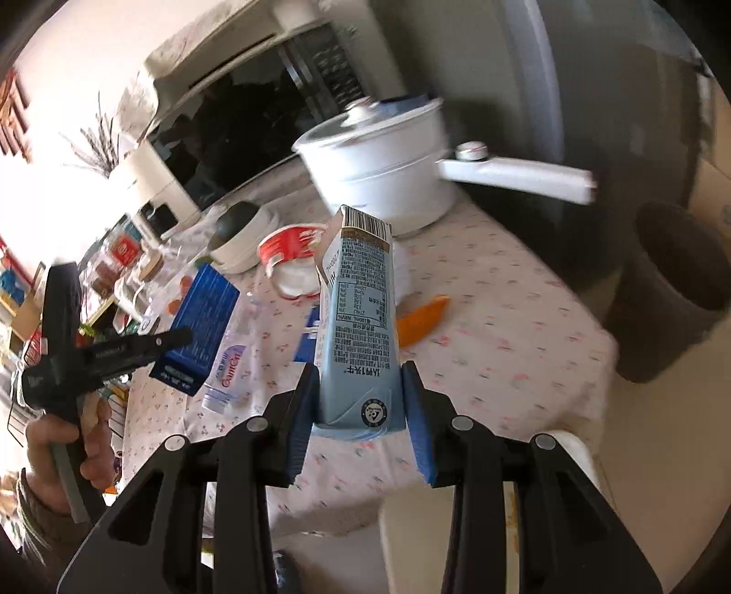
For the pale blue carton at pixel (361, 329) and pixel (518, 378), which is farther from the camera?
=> pixel (518, 378)
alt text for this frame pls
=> A black gripper holds a drink carton upside down over a cluttered table with a floral cloth.
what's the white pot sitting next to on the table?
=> The white pot is next to a red and white tub, in front of a microwave-like appliance with a dark door.
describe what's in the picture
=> A wide-angle indoor view of a cluttered table with a pot, bowls, a clear plastic bottle and packaging, with a gripper in front and a person's hand holding another black gripper at the left.
